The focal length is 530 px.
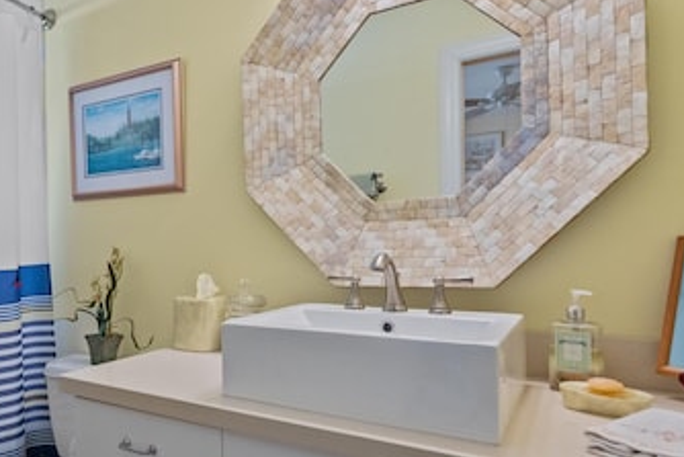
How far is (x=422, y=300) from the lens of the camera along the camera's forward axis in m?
1.44

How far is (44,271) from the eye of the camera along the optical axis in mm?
1981

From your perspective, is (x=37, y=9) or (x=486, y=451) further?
(x=37, y=9)

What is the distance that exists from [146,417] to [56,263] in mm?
1253

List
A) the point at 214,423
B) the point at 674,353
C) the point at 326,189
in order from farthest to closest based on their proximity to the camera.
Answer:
1. the point at 326,189
2. the point at 674,353
3. the point at 214,423

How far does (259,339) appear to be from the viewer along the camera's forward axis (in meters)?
1.06

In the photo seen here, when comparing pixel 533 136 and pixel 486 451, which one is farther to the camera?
pixel 533 136

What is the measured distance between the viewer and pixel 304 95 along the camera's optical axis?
5.15 feet

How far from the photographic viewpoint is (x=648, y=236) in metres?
1.29

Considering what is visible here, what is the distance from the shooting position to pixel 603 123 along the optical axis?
1298 millimetres

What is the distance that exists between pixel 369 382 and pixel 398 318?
0.34m

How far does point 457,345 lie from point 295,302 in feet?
2.43

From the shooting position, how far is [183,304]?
155cm

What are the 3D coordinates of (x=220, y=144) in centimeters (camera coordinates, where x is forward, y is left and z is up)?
(171, 41, 28)

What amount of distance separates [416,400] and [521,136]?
721 millimetres

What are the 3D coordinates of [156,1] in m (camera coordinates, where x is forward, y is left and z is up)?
(1.82, 0.68, 0.82)

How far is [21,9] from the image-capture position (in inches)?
77.0

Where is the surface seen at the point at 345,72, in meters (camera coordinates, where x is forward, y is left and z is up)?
(1.54, 0.01, 0.44)

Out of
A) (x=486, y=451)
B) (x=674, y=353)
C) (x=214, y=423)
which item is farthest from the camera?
(x=674, y=353)

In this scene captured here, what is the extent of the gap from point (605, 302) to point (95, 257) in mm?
1682

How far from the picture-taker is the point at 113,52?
1.91 metres

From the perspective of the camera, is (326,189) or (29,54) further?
(29,54)

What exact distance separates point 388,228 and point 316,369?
0.56 meters
